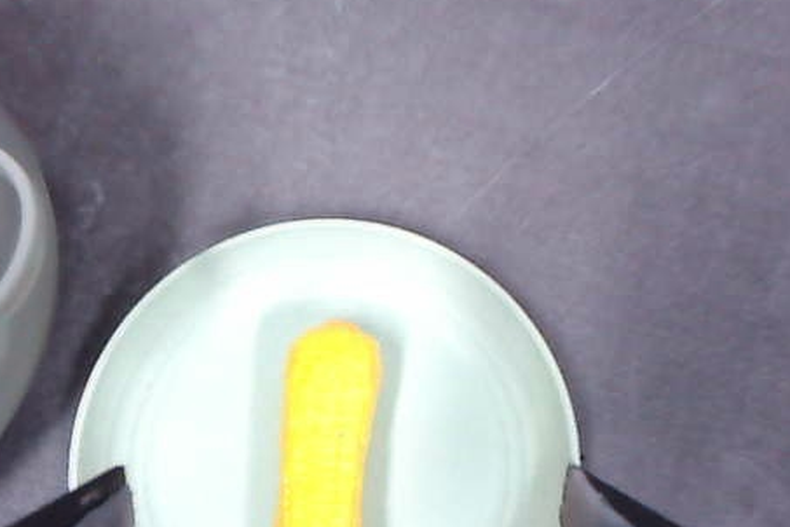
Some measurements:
How far off is the yellow-orange corn @ (326, 496) from the fingertips in each gripper direction?
Answer:
Shift 0.8 cm left, 8.8 cm down and 13.3 cm forward.
What's the left-right separation from the fingertips to the pale green plate @ (170, 363)?
Answer:
7.6 cm left to line up with the pale green plate @ (170, 363).
How far does the pale green plate @ (170, 363) lie from the point of view of this shot?
Answer:
Estimated at 33.6 cm.
